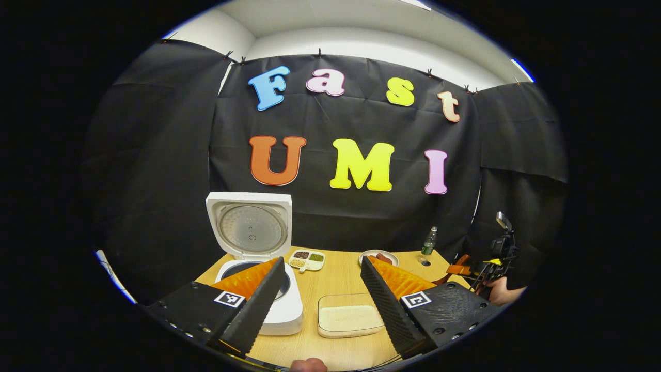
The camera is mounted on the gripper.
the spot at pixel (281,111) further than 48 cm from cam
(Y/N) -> Y
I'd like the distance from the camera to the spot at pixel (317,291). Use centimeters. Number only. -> 47.5
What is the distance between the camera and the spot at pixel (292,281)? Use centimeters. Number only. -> 36.7
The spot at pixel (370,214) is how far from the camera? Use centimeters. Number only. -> 87.4
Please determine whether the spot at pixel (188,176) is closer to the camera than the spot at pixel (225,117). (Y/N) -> Y
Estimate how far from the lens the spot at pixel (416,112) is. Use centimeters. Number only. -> 78.3
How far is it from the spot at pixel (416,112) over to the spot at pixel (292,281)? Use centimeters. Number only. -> 109.0
